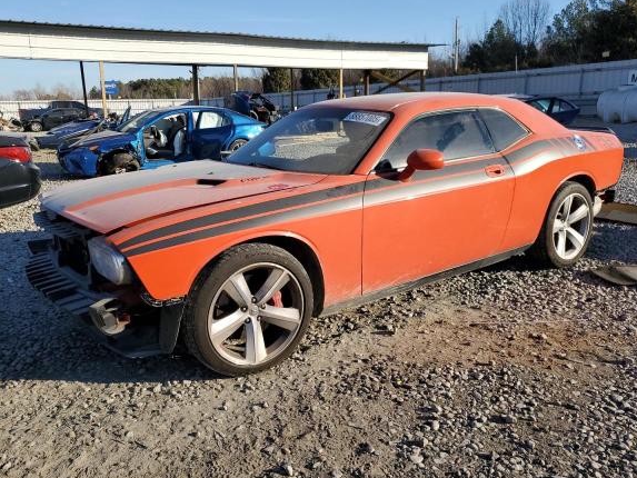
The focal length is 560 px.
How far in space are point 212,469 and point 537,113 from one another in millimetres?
4051

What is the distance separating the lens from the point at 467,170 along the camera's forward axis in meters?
4.04

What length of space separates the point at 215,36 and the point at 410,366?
19.3 meters

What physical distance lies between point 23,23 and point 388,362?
1767cm

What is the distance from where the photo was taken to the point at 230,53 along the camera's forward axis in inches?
824

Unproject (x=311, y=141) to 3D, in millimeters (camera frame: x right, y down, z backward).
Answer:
(-49, -715, -4107)

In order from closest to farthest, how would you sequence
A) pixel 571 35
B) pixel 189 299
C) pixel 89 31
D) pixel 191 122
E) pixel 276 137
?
1. pixel 189 299
2. pixel 276 137
3. pixel 191 122
4. pixel 89 31
5. pixel 571 35

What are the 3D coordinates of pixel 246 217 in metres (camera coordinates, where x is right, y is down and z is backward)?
(-0.40, -0.12, -3.10)

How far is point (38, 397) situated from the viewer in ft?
9.97

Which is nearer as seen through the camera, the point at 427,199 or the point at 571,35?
the point at 427,199

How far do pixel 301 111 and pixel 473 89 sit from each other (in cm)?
3313

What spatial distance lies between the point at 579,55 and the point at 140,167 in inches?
1667

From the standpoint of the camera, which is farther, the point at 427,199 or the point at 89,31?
the point at 89,31

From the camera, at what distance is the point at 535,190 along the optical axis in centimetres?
447

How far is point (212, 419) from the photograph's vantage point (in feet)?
9.19

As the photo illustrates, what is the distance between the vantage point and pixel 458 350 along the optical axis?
349cm

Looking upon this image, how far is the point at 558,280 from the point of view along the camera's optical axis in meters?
4.73

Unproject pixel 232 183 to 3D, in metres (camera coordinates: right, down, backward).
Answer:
(-0.54, -0.35, -3.55)

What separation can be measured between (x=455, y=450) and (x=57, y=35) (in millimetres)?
18714

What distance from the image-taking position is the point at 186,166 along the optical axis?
4.39 meters

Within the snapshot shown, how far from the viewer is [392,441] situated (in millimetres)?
2591

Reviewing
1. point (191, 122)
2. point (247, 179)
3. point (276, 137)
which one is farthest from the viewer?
point (191, 122)
